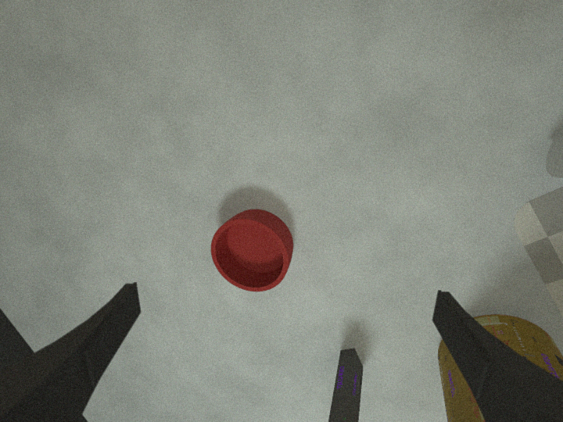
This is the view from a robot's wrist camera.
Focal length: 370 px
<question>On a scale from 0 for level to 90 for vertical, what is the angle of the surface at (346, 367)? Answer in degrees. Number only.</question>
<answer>90</answer>
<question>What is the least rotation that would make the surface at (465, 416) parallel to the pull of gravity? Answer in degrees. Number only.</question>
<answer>0</answer>
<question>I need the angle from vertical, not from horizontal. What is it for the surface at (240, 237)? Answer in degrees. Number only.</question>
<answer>90</answer>
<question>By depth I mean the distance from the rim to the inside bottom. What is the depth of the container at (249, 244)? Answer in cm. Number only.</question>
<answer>2</answer>
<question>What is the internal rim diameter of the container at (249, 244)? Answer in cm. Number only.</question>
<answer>5</answer>
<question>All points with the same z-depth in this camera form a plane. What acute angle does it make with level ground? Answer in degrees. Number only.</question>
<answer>27</answer>
